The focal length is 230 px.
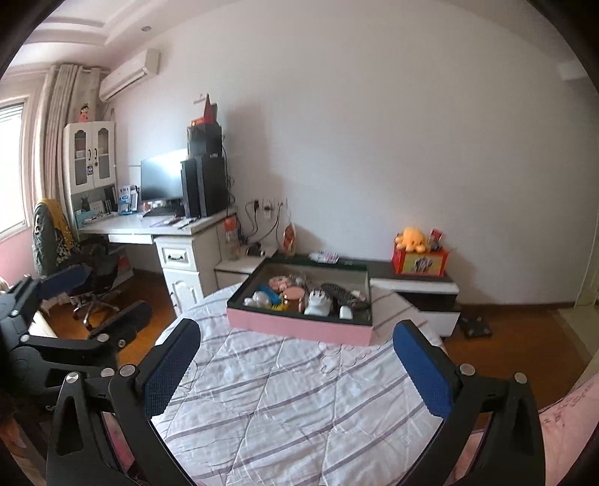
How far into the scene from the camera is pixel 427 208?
1.284 m

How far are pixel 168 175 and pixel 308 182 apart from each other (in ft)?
3.311

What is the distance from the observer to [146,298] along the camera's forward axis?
67.48 inches

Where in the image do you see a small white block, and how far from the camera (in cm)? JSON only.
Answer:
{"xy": [346, 312], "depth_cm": 41.3}

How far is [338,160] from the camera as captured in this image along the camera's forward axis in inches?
51.58

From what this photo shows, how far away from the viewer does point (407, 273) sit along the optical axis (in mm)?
1262

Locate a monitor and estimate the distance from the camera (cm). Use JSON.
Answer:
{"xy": [163, 180], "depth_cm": 144.6}

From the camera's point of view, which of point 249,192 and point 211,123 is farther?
point 249,192

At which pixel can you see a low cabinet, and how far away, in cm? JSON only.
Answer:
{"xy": [423, 285], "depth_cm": 114.4}

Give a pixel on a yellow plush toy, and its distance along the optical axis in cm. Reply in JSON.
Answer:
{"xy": [411, 238], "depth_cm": 119.8}

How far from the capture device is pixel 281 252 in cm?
156.6

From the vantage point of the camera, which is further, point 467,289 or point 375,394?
point 467,289

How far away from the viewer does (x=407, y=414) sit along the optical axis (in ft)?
0.775

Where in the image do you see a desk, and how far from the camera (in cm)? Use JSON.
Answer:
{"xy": [150, 223], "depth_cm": 127.7}

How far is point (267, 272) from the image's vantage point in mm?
627

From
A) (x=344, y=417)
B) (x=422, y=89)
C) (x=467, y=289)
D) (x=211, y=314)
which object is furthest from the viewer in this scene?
(x=467, y=289)

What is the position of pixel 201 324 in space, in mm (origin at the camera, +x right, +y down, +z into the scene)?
(-194, 142, 438)

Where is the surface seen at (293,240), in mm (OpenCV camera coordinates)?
(-10, -102, 1483)

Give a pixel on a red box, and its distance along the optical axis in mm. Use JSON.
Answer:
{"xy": [420, 263], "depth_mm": 1217}

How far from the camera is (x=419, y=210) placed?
1301 mm

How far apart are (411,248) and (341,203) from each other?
513 mm

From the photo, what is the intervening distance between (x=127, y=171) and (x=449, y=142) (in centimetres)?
267.0

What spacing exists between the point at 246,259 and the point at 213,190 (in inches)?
18.78
